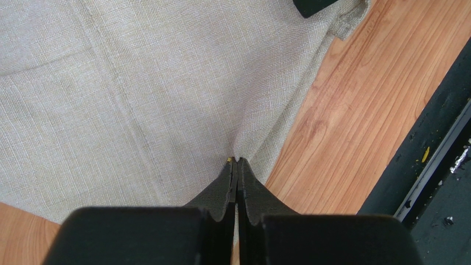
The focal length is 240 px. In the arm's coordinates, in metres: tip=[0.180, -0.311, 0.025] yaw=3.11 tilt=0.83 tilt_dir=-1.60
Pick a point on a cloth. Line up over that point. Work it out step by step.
Cloth: pixel (138, 99)
Going straight down, the gripper lands at: (238, 161)
Offset right in the image ~ -0.068 m
Offset up in the image ~ 0.042 m
Image right, in the arm's axes = (cos(yaw), sin(yaw)) = (cos(3.11), sin(3.11)) = (-1.000, 0.032)
Image up, in the arm's axes = (-sin(yaw), cos(yaw)) = (-0.032, -1.000)
Move = offset right * image right + offset up * image up = -0.068 * (-1.000, 0.032) + 0.042 * (-0.032, -1.000) = (0.067, -0.044) m
Goal = tip + move = (0.180, -0.311) + (0.067, -0.044) = (0.247, -0.355) m
Length of the move = sqrt(0.067**2 + (-0.044)**2) = 0.080 m
Lined up to begin with (within 0.02 m)? 0.080 >= 0.02, so no
